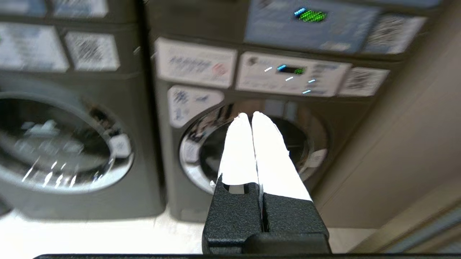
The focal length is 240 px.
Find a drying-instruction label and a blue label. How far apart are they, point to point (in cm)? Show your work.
Drying-instruction label: at (31, 48), depth ~ 53.9 cm
Blue label: at (335, 32), depth ~ 53.3 cm
Offset in the image plane ~ 70.1 cm
Depth offset = 53.9 - 53.3 = 0.6 cm
Straight-line distance = sqrt(offset in the image plane**2 + depth offset**2) = sqrt(70.1**2 + 0.6**2) = 70.1 cm
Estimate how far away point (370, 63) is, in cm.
60.7
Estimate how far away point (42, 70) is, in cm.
58.0
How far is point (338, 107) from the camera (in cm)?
70.6
